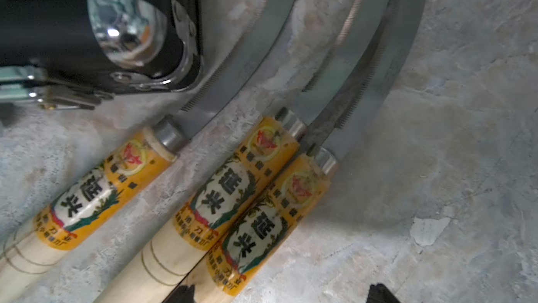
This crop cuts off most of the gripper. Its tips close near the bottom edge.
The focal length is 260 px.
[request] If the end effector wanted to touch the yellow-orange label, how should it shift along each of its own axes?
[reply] left: 3.4 inches, then up: 0.6 inches, then forward: 1.3 inches
